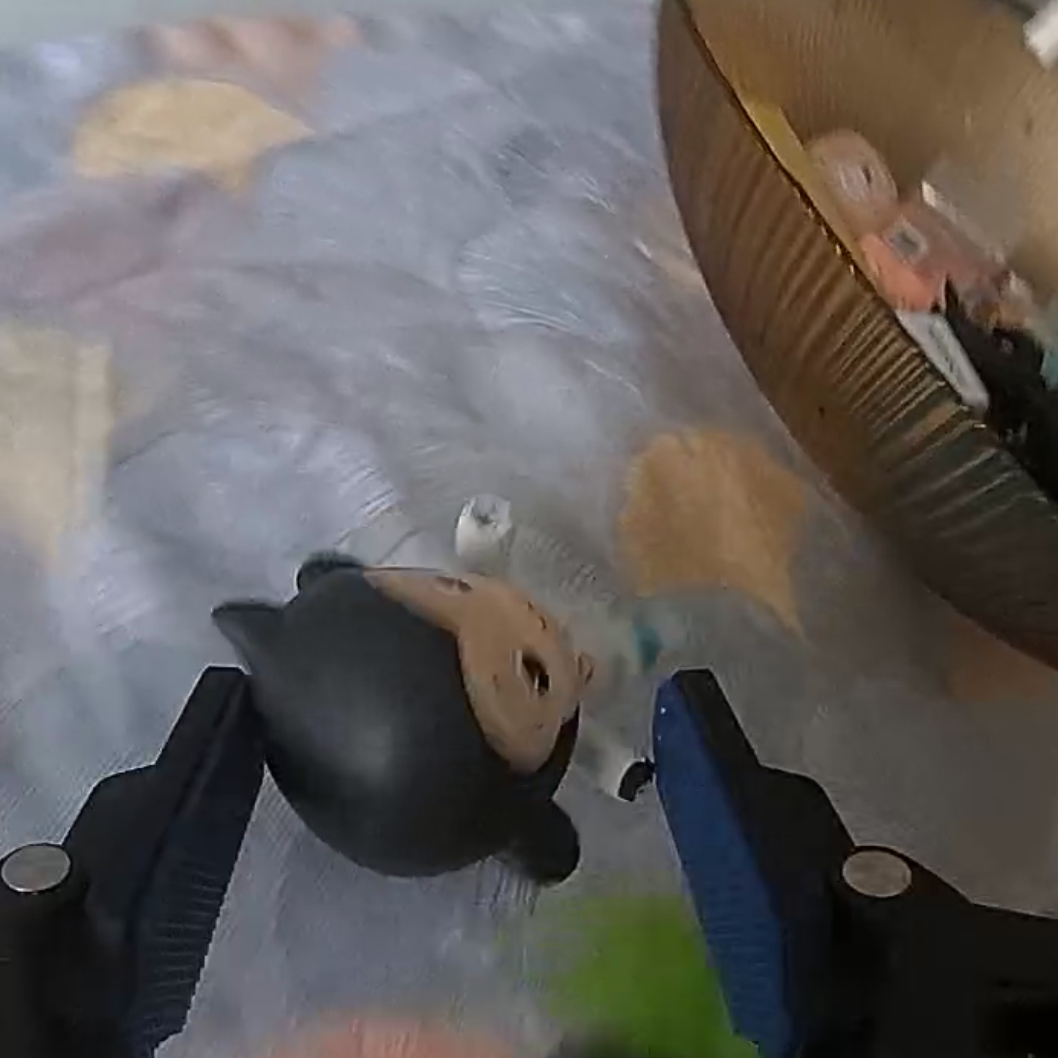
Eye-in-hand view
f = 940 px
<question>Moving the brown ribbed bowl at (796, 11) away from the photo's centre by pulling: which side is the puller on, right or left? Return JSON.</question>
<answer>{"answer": "right"}</answer>
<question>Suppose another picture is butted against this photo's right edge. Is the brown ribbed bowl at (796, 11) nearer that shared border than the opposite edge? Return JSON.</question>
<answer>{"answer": "yes"}</answer>
